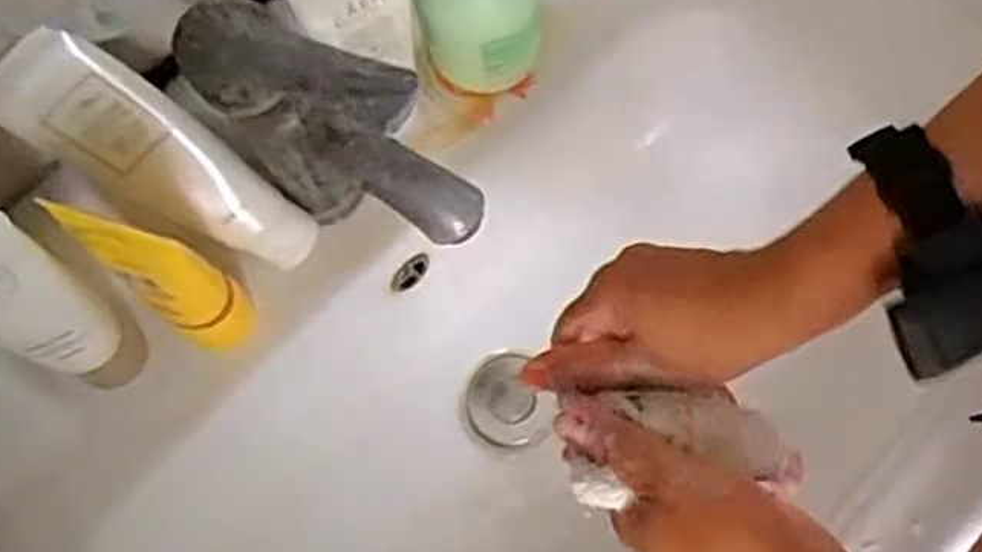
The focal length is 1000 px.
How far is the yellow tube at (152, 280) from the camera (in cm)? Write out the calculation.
Opposite edges: (38, 200), (238, 348)
Actual span ≈ 11.8 cm
Apparent span = √((238 − 38)² + (348 − 200)²) = 249 px
Depth = focal length × actual span / apparent span = 1000 × 11.8 / 249 = 47.4 cm
